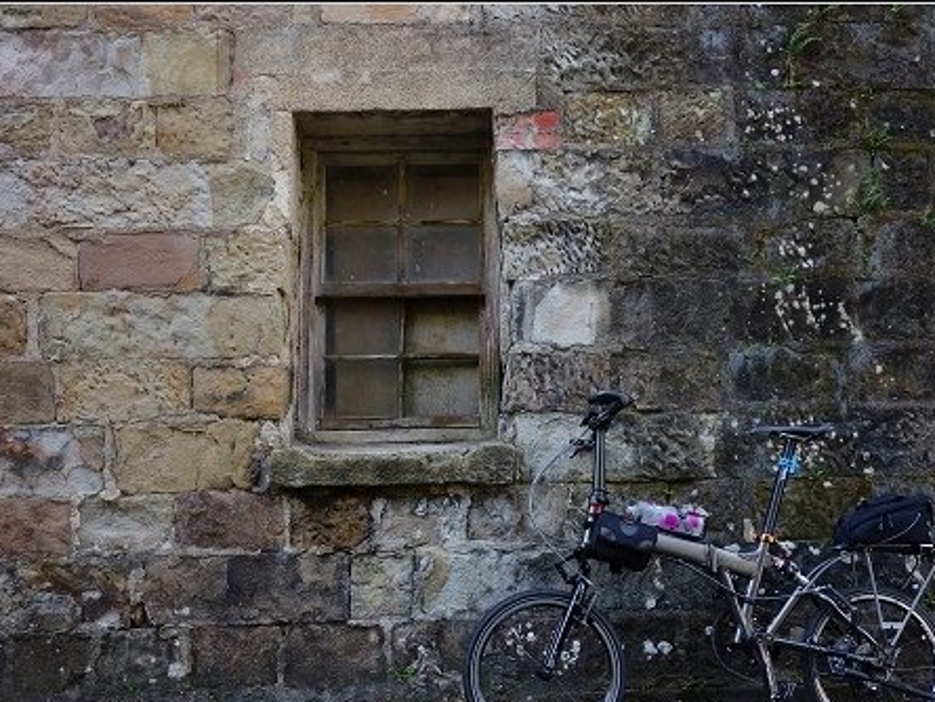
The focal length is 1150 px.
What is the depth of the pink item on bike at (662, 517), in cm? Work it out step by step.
Edges: (627, 506), (705, 527)
True span ≈ 30.8 cm
Span in pixels = √((705 - 627)² + (527 - 506)²) = 81 px
Distance from the camera = focal length · true span / span in pixels = 1150 · 30.8 / 81 = 437.3 cm
